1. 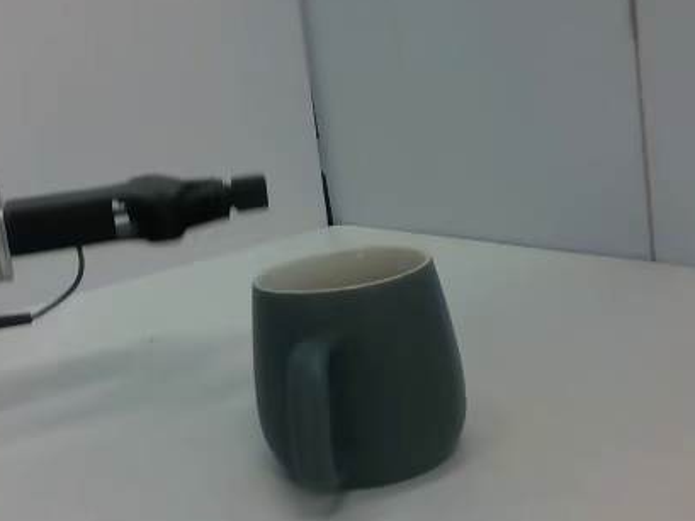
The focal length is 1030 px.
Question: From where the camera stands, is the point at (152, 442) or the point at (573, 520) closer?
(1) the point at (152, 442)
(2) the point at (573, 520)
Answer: 2

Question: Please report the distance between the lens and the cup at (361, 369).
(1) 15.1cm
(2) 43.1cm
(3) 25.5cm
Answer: 2

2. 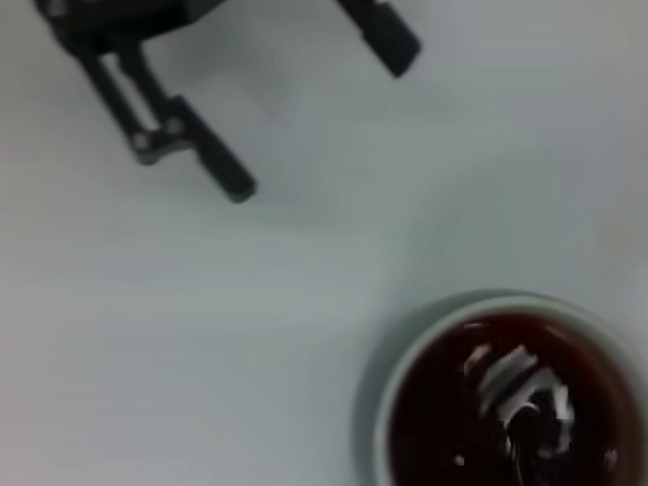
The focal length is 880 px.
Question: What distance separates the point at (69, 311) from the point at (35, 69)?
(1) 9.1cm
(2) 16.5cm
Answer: 1

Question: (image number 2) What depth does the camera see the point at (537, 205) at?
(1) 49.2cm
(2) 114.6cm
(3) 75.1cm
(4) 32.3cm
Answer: 4

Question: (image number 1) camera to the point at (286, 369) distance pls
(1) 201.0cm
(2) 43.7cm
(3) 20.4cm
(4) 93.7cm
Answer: 2

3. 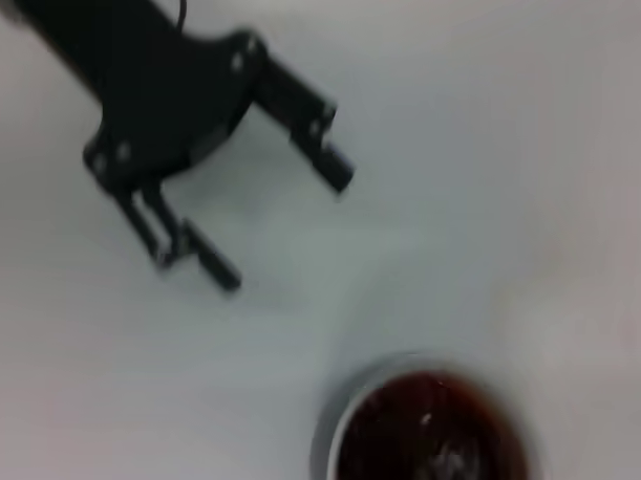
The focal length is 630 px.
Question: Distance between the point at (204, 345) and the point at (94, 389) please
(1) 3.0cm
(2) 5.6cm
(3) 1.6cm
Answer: 2

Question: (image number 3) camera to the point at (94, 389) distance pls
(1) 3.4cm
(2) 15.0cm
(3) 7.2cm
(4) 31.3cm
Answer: 4

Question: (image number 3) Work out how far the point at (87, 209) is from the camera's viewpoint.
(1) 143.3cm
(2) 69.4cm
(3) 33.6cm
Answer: 3

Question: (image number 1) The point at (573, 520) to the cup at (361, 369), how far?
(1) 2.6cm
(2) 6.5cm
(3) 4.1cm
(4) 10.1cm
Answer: 4

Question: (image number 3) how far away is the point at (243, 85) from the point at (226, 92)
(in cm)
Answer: 0.7cm

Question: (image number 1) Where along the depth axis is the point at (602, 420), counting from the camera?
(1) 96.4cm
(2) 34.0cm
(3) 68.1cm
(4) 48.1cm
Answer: 4

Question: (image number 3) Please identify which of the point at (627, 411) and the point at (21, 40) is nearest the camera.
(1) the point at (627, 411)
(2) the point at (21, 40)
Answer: 1

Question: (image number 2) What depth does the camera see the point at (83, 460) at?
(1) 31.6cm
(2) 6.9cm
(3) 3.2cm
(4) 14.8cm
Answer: 1

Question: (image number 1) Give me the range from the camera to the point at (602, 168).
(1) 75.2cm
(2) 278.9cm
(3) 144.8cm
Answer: 1

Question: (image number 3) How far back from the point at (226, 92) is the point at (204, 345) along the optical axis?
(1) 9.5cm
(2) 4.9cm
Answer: 1

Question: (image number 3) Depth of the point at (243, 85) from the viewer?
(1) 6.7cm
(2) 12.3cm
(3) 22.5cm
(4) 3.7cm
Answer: 3

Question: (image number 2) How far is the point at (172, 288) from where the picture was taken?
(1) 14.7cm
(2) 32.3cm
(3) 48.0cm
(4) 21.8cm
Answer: 2

